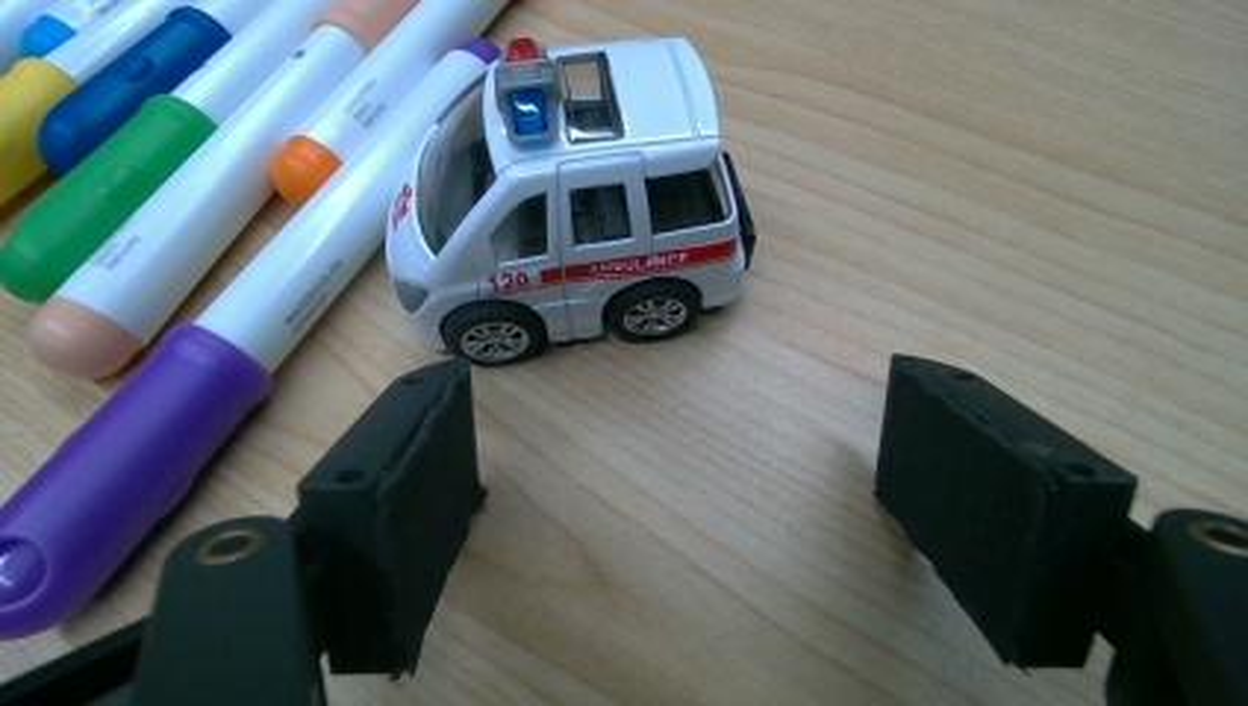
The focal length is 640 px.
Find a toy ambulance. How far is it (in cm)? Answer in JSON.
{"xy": [575, 189], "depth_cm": 8.8}
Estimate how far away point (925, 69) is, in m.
0.159
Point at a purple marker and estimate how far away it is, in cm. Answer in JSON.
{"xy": [222, 366], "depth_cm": 9.8}
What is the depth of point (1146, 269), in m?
0.127
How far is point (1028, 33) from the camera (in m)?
0.166
